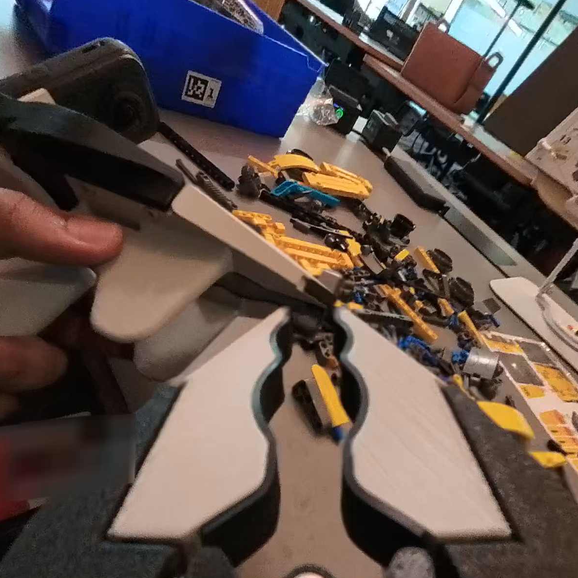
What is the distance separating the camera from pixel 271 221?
0.389 metres

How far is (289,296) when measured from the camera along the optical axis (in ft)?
0.487

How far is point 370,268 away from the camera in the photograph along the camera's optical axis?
0.380 metres

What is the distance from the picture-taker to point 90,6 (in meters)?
0.381

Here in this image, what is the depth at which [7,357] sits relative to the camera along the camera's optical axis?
0.138 m

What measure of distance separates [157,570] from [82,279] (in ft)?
0.416

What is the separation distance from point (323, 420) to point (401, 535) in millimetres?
154

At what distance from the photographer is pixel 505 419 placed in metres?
0.277

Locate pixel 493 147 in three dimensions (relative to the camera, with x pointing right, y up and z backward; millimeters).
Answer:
(942, 611, -1846)

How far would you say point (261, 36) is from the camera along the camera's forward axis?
467mm

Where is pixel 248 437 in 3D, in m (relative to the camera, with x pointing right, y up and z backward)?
(-0.008, -0.032, -0.078)

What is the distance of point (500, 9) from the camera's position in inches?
205.57

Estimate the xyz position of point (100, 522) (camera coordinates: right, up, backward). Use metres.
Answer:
(-0.031, -0.040, -0.062)

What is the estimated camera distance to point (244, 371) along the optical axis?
0.100m
